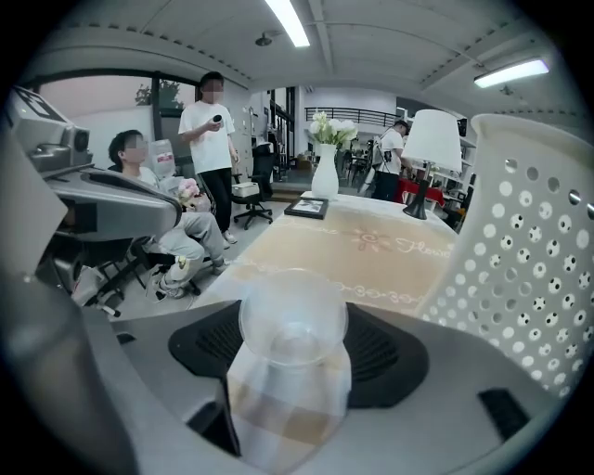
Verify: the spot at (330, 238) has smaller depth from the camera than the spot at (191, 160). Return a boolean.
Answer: True
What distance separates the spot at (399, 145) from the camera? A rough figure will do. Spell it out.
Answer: One hundred thirty-one centimetres
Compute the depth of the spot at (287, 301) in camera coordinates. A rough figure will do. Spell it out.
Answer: Nine centimetres
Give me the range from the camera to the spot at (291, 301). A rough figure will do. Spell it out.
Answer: Nine centimetres
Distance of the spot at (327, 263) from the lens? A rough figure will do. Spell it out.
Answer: Twenty-three centimetres
